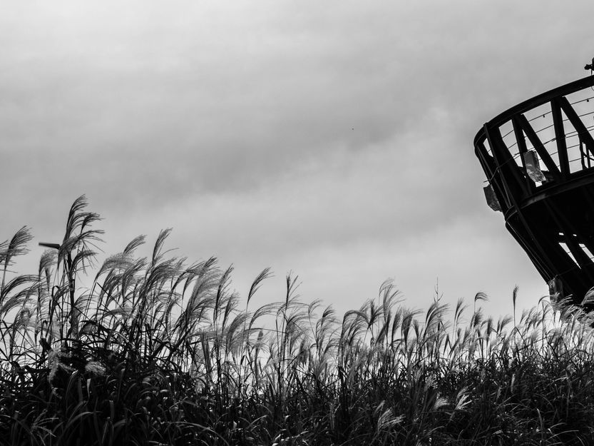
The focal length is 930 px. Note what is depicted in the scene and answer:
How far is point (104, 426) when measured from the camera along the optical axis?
4.78 meters

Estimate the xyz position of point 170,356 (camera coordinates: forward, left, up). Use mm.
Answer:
(5500, 738, -781)

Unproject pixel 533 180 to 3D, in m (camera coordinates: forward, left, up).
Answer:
(17.31, -4.45, 0.79)

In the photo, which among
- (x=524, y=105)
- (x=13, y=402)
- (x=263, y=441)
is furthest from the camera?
(x=524, y=105)

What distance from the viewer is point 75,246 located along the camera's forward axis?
5224 mm

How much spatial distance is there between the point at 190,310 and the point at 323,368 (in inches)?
54.1

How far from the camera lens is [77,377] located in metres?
4.97

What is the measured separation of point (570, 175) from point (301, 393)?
11631 mm

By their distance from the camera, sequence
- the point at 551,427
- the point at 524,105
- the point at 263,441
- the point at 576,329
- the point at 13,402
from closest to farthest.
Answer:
the point at 13,402
the point at 263,441
the point at 551,427
the point at 576,329
the point at 524,105

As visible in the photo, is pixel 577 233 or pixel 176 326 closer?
pixel 176 326

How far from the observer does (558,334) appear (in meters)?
9.92

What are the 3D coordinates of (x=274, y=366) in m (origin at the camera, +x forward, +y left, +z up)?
(6.48, 0.15, -0.99)

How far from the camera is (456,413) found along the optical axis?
782 centimetres

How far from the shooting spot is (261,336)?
638 centimetres

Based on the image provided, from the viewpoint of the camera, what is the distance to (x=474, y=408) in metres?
7.81

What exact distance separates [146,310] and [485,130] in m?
14.1

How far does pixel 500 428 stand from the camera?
7.86 meters

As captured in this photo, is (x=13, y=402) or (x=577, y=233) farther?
(x=577, y=233)

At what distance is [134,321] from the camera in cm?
545

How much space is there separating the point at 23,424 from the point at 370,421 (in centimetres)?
243

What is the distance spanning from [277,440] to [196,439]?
787mm

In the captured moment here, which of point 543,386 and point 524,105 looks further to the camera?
point 524,105

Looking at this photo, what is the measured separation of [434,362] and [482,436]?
86cm
